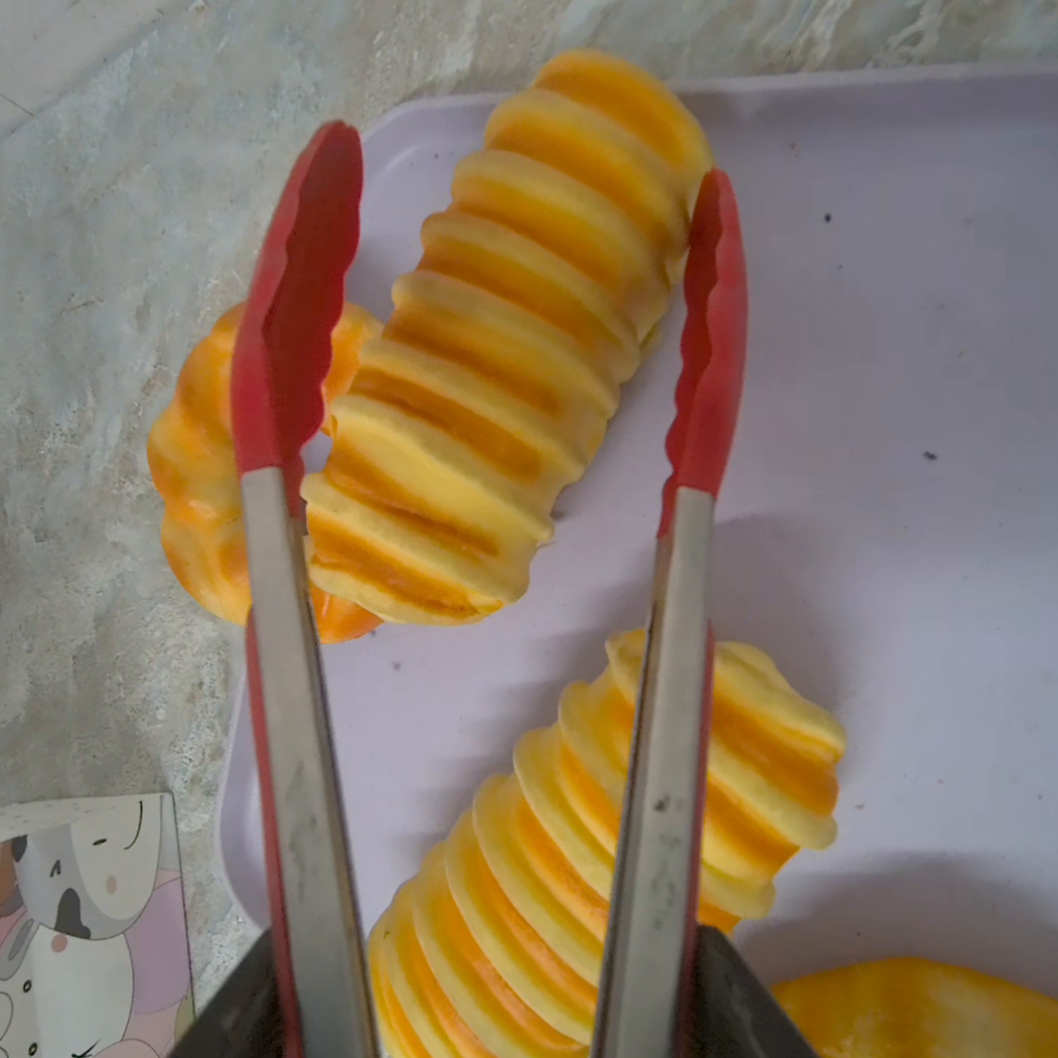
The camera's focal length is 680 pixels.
A grasp on the striped golden loaf @ (478,403) requires a jaw opening of about 5.9 cm.
The distance from the camera to the striped golden loaf @ (478,403) is 15.3 cm.
